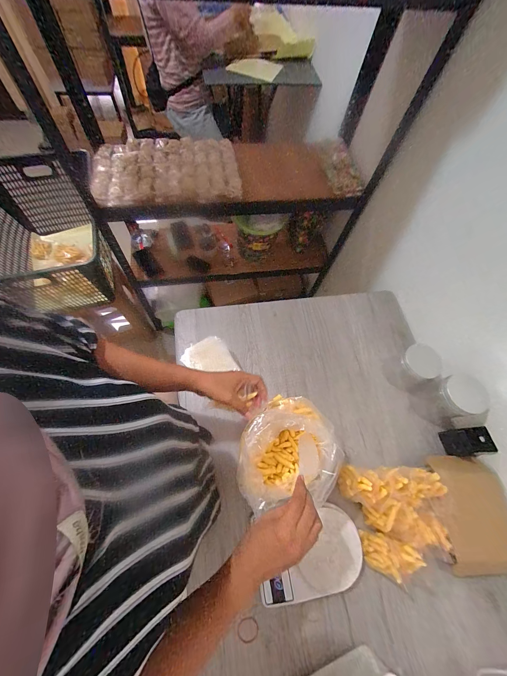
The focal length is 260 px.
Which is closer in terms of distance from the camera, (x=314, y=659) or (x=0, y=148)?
(x=314, y=659)

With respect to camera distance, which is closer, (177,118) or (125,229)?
(125,229)

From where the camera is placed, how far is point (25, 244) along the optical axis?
1017 mm

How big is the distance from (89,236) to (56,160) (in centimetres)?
33.9

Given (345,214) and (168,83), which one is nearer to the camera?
(345,214)

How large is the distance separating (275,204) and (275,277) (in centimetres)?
43.9

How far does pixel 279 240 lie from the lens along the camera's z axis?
1.095 metres

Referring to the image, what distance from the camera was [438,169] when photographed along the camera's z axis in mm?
768

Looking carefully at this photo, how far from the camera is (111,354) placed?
1.423 ft

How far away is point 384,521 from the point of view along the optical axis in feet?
1.780

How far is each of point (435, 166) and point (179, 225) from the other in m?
0.973

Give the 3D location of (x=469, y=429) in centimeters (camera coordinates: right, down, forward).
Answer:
(51.6, 21.9, 64.7)

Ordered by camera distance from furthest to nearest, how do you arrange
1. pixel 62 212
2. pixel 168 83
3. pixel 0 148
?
pixel 168 83, pixel 62 212, pixel 0 148

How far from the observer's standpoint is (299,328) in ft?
2.521

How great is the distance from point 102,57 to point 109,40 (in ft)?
0.593

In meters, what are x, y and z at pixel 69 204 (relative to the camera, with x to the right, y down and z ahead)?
(-0.796, -0.575, 1.063)

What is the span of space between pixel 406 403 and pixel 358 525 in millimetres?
322

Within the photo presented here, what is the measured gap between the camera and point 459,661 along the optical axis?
1.704ft

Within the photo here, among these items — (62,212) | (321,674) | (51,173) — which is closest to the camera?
(321,674)

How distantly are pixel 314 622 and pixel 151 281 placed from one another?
117.5 cm

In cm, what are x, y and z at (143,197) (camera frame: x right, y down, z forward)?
(-34.0, -43.2, 76.7)

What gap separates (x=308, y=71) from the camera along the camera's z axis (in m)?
1.246

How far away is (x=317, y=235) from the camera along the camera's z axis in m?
1.074
